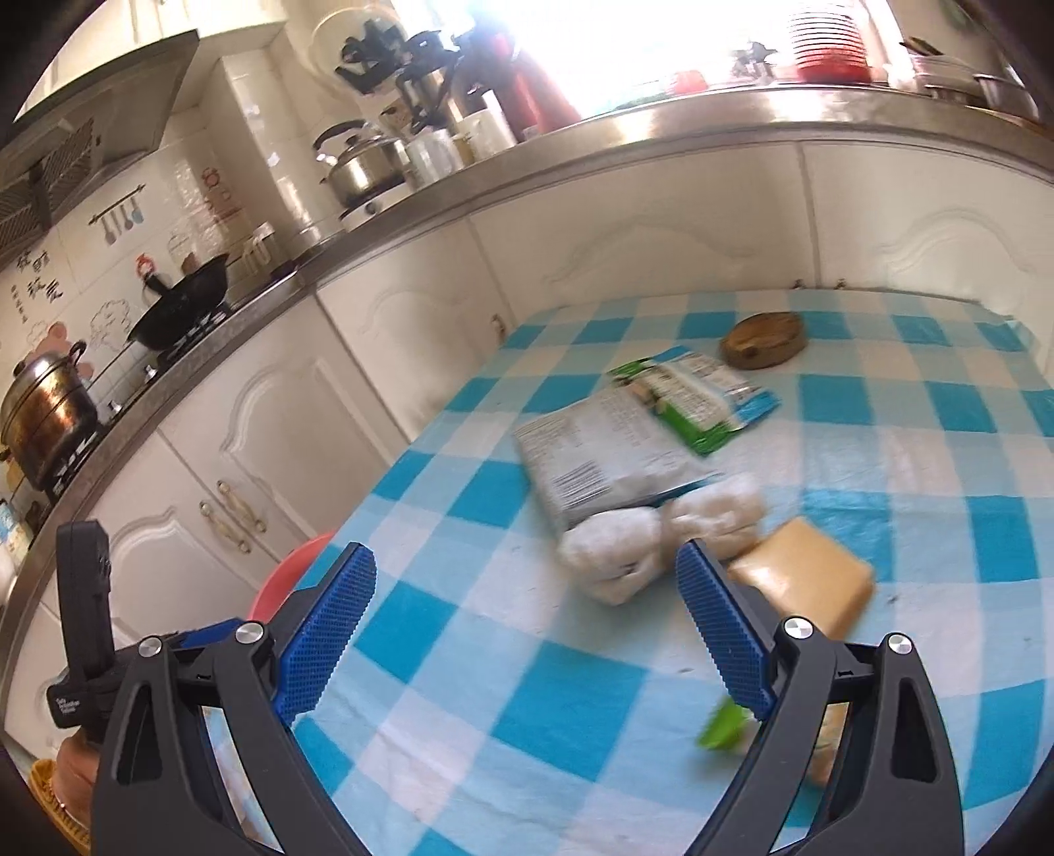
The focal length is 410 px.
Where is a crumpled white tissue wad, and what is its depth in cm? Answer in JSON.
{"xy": [620, 557], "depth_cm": 16.3}
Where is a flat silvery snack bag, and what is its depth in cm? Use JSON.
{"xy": [593, 454], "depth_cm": 23.9}
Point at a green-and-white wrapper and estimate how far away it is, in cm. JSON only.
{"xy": [692, 394], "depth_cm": 26.1}
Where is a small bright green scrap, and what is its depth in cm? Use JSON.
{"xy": [722, 728], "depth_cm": 10.6}
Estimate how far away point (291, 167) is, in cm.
80.5
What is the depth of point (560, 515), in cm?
20.9
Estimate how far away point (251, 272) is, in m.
0.891
